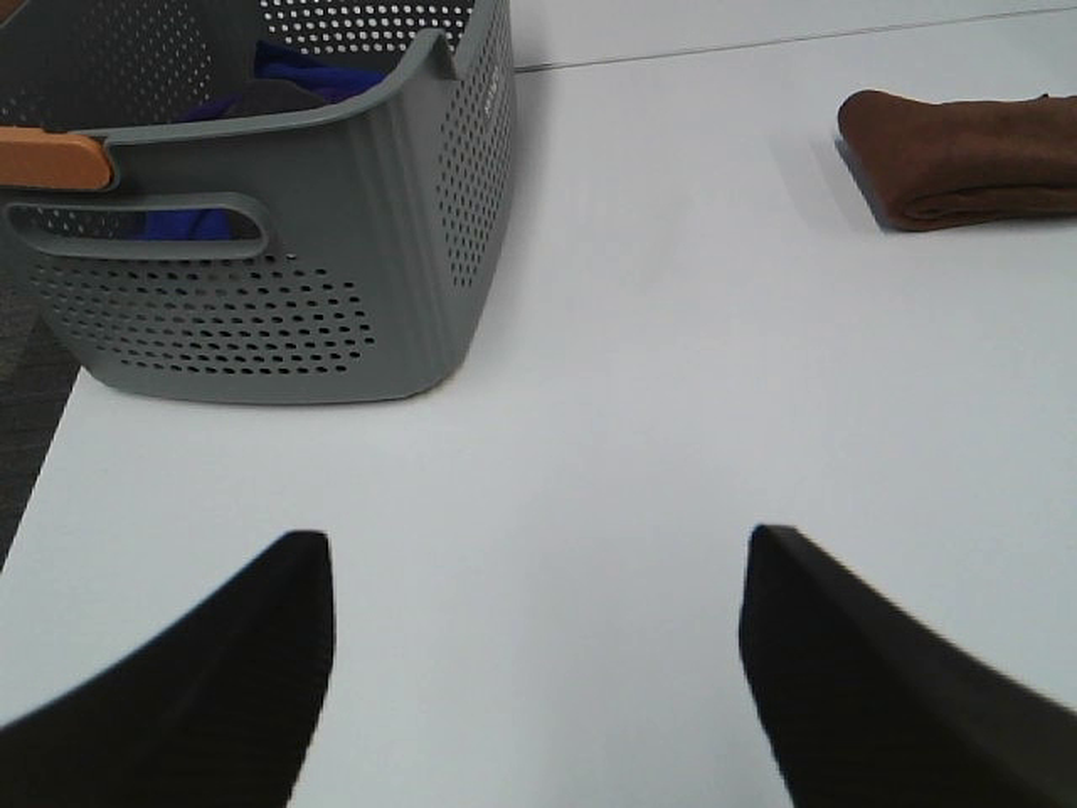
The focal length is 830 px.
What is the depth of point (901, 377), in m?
0.450
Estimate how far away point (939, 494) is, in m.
0.403
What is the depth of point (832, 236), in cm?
52.8
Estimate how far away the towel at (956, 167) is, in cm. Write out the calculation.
Physical size ≈ 8.1 cm
Edges: (956, 103), (956, 228)
Apparent size = 228 - 103 = 125 px
Distance from the camera = focal length × physical size / apparent size = 830 × 8.1 / 125 = 53.8 cm
